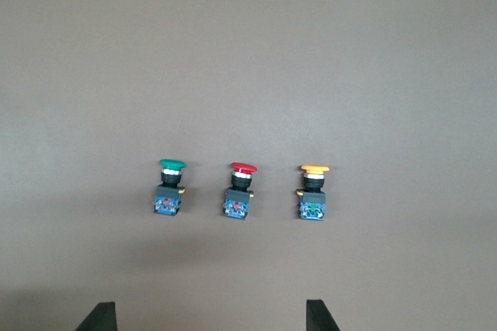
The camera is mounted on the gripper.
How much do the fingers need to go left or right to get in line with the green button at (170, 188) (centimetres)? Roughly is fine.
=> 7 cm to the left
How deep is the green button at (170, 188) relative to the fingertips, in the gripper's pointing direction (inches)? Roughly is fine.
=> roughly 12 in
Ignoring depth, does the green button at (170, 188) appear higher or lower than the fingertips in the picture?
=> higher
